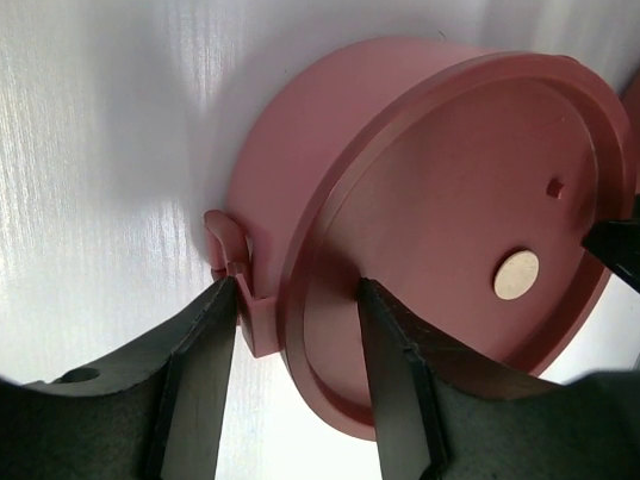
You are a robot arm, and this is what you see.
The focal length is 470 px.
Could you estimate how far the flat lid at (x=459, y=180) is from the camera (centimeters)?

Around 14.7 cm

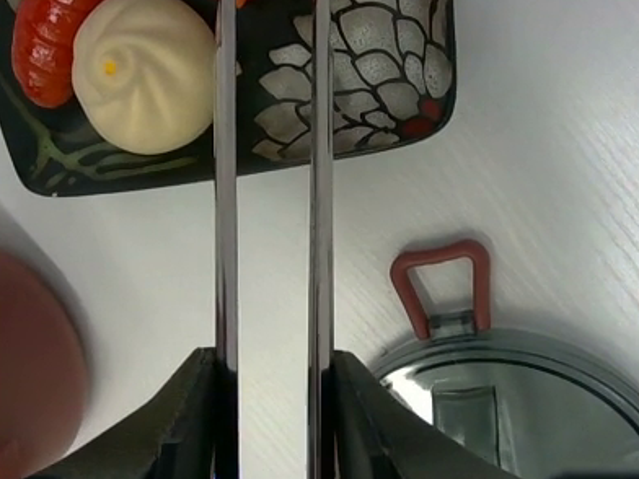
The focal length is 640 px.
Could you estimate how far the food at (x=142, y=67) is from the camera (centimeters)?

Around 22.1 cm

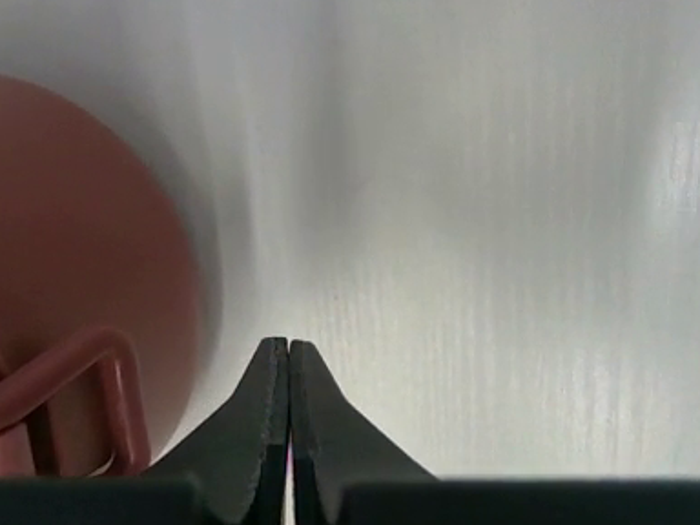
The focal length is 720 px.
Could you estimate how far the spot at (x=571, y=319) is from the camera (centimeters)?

Around 18.9 cm

